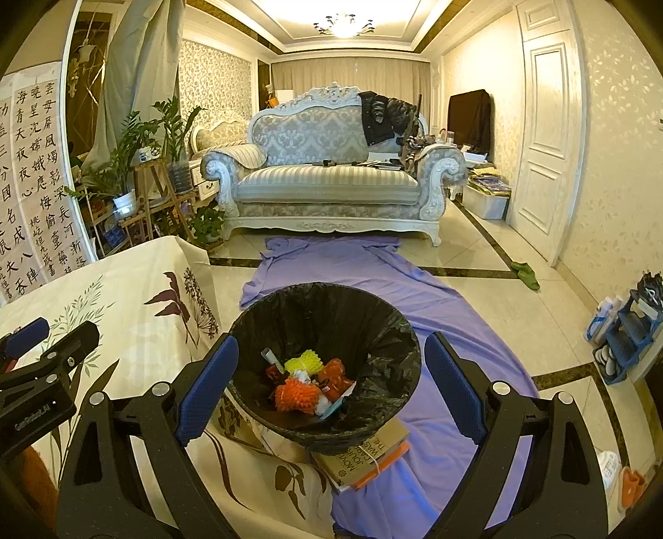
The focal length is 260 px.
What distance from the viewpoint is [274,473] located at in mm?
242

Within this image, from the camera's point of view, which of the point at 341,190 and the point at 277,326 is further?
the point at 341,190

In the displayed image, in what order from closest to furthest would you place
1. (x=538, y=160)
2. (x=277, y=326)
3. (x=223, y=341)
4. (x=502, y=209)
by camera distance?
(x=223, y=341) < (x=277, y=326) < (x=538, y=160) < (x=502, y=209)

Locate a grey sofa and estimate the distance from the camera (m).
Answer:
[331, 183], 1.601 m

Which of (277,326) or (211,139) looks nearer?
(277,326)

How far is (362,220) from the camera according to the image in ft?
5.66

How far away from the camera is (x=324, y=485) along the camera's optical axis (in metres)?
0.41

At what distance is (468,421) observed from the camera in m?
0.07

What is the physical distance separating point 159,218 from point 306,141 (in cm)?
137.7

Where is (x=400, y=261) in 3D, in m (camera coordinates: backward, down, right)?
(-1.547, -0.043, 0.425)

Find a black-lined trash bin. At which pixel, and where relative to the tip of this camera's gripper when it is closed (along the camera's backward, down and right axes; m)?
(323, 332), offset (-0.332, 0.082, -0.018)

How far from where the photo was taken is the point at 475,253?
1.67 m

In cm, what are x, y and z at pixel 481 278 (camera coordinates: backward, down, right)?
(-140.7, 6.6, 93.5)

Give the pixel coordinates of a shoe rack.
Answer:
[630, 332]

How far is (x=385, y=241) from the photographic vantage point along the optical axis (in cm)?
175.6

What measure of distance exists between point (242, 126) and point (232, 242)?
9.274 feet

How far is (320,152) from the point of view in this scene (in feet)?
6.77

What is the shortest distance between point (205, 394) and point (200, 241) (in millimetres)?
1758

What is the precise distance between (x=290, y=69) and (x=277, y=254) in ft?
17.64

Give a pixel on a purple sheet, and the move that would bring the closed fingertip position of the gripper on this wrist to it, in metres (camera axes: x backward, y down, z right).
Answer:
(414, 299), offset (-1.114, 0.121, 0.415)

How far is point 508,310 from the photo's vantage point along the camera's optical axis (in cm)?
113.0
